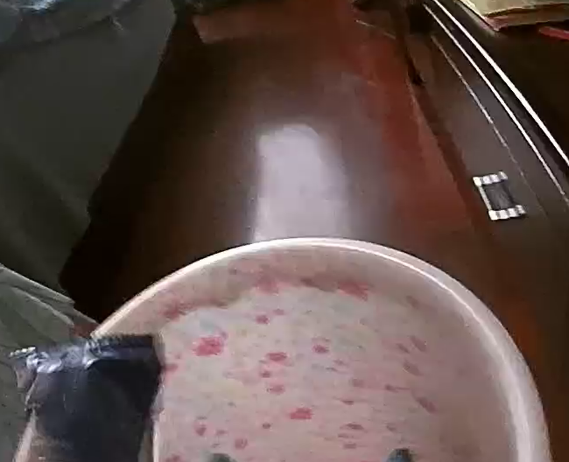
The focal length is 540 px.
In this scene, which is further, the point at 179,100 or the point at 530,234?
the point at 179,100

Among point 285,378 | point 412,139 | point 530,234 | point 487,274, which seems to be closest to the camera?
point 285,378

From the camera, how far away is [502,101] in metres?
0.438

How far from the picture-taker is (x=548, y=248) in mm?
401

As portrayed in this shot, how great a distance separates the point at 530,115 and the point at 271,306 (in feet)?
0.863

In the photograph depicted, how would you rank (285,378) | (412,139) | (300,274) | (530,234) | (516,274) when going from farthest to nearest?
(412,139)
(516,274)
(530,234)
(285,378)
(300,274)

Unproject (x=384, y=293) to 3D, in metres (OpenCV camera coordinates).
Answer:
(0.042, 0.026, 0.223)

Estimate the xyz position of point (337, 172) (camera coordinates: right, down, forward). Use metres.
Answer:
(0.109, -0.122, 1.117)

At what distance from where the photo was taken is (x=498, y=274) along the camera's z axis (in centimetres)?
77.1

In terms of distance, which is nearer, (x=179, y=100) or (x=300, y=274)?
(x=300, y=274)

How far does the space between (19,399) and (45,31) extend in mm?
818

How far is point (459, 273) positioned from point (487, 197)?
25.3cm

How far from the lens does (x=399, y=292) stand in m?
0.215

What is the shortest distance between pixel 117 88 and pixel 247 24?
3.525ft

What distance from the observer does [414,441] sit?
0.308 meters

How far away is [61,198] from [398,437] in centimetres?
77.6

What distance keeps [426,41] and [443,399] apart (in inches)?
25.99

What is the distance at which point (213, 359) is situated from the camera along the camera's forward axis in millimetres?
277

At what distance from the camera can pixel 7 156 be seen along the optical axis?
77.8cm

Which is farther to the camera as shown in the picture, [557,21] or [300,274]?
[557,21]

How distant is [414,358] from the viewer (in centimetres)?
24.3

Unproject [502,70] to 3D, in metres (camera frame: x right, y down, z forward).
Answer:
(0.190, -0.151, 0.443)

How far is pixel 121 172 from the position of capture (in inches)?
48.15
